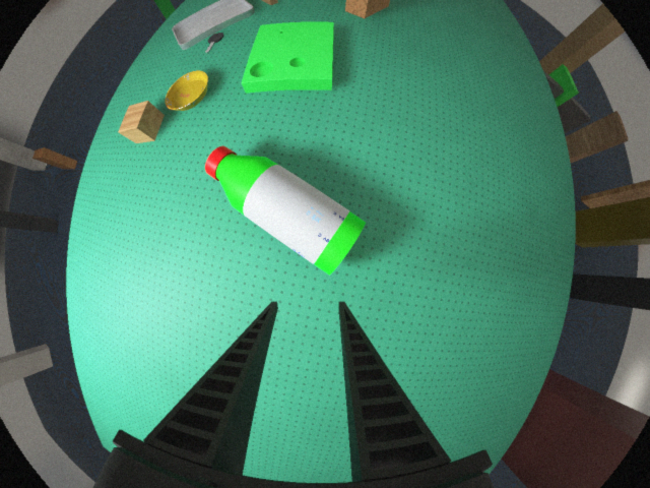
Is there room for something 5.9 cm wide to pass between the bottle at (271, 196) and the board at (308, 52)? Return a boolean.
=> True
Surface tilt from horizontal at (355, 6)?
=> ~90°
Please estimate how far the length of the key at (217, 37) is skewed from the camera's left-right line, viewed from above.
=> ~82°
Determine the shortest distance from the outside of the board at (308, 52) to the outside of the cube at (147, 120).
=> ~11.7 cm
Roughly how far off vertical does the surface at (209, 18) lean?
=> ~90°
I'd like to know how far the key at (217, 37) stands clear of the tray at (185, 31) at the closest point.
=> ~0.8 cm
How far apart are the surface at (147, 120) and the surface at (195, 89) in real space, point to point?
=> ~7.1 cm
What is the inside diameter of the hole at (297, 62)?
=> ~1.8 cm
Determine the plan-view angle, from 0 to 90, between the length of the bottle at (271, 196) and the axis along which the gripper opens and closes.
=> ~35°
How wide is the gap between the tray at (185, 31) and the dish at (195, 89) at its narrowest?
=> ~9.3 cm
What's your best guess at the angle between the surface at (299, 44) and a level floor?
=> ~0°
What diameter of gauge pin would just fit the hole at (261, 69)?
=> ~2.7 cm
